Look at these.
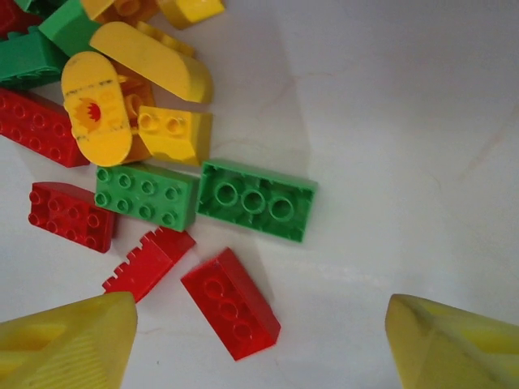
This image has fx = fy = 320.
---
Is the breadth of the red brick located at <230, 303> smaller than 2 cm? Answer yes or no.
no

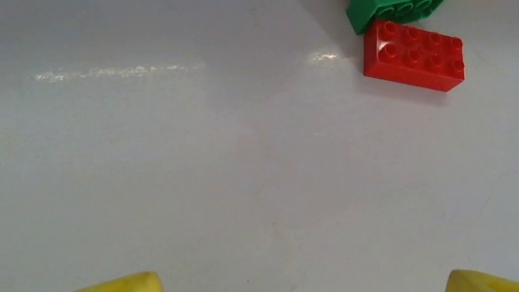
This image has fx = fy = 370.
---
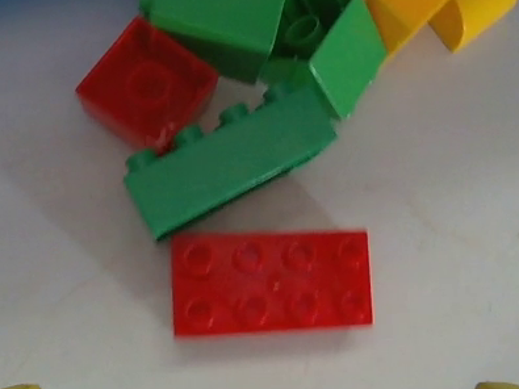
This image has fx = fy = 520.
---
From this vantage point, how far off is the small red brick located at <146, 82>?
around 16 cm

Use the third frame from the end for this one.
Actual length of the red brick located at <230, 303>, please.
around 7 cm

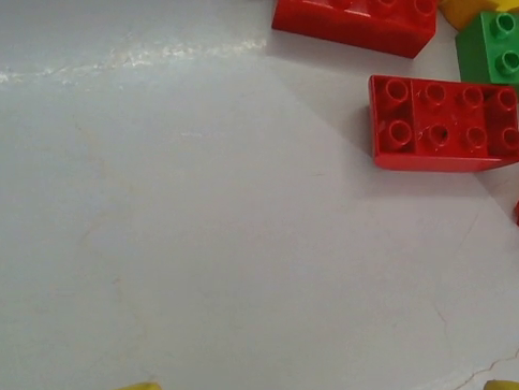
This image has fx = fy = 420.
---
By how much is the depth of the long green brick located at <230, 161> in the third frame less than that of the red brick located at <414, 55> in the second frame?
8 cm

